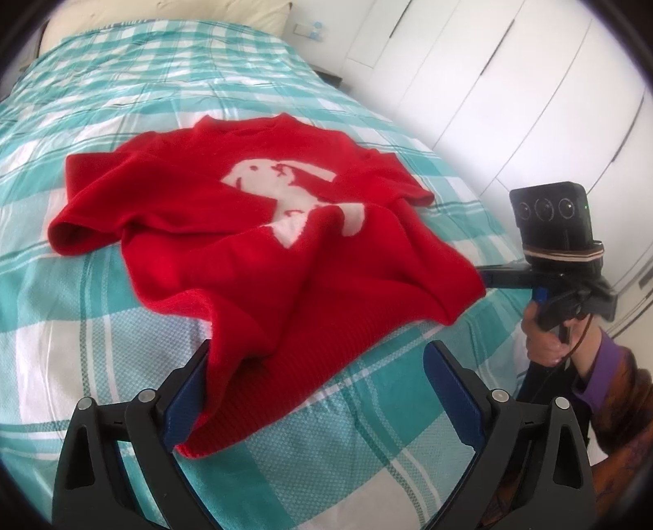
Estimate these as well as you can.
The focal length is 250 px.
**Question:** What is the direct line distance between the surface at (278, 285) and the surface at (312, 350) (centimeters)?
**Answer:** About 5cm, straight-line.

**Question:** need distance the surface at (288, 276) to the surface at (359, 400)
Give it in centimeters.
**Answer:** roughly 10cm

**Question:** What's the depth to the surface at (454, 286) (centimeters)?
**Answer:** About 22cm from the camera.

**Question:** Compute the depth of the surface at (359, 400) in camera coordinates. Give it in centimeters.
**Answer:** Maybe 16cm.

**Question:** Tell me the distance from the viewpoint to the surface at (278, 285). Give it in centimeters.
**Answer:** It's about 17cm away.

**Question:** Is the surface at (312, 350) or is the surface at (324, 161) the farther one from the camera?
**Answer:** The surface at (324, 161) is more distant.

